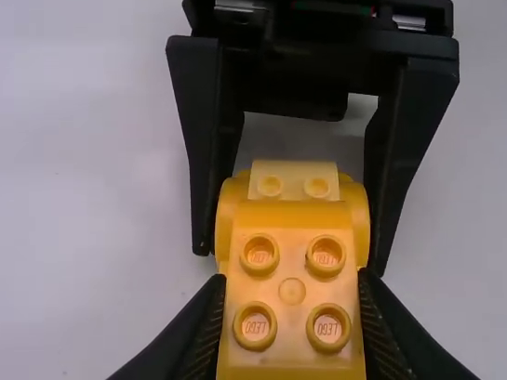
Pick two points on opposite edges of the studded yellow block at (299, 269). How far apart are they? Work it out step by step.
True size ≈ 3.7 cm
Edges: (219, 269), (358, 269)
Apparent size = 358 − 219 = 139 px
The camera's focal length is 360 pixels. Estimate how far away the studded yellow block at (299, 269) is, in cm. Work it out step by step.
Depth = focal length × true size ÷ apparent size = 360 × 3.7 ÷ 139 = 9.6 cm
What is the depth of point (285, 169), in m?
0.12
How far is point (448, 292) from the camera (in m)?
0.15
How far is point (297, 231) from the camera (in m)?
0.09
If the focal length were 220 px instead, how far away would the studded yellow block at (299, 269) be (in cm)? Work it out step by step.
Depth = focal length × true size ÷ apparent size = 220 × 3.7 ÷ 139 = 5.9 cm
